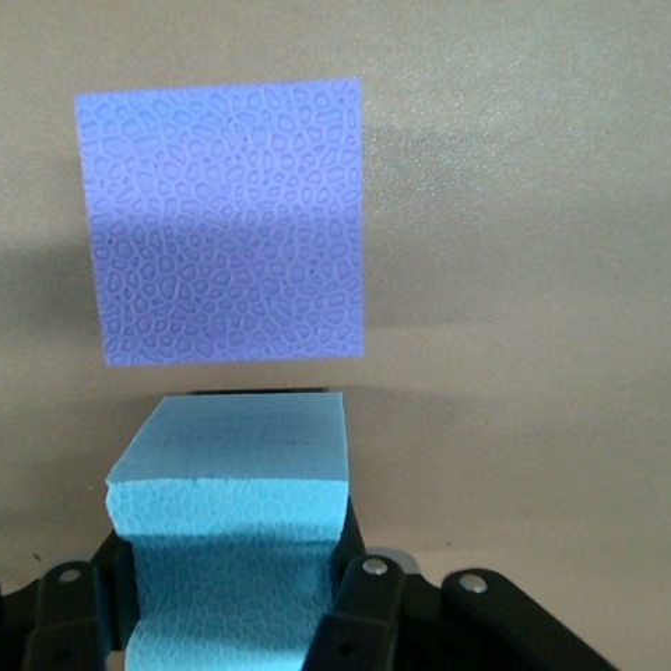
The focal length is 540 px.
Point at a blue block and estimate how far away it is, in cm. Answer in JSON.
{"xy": [229, 485], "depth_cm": 12.6}
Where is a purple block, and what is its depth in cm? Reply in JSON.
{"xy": [224, 189], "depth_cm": 15.2}
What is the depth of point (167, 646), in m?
0.135
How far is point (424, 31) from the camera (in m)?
0.159
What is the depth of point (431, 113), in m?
0.164
